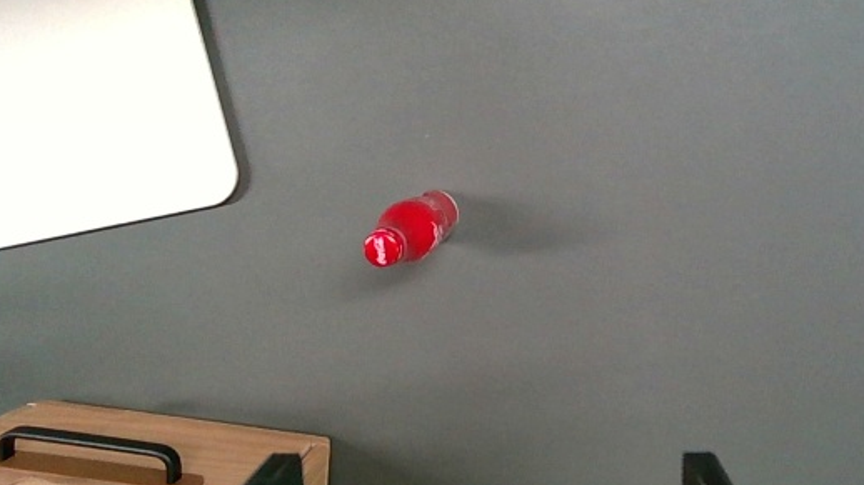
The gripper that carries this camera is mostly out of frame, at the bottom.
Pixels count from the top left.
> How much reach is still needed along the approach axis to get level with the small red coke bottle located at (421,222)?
Approx. 36.3 cm.
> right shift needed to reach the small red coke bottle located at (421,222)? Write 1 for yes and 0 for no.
0
